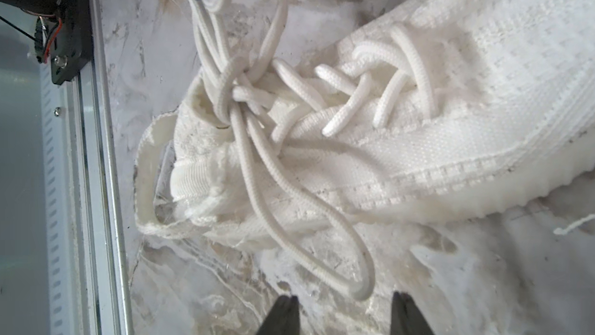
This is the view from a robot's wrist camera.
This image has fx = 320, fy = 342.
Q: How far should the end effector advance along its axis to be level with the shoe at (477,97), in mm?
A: About 41 millimeters
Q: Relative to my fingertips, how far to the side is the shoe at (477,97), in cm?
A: Right by 4.5 centimeters
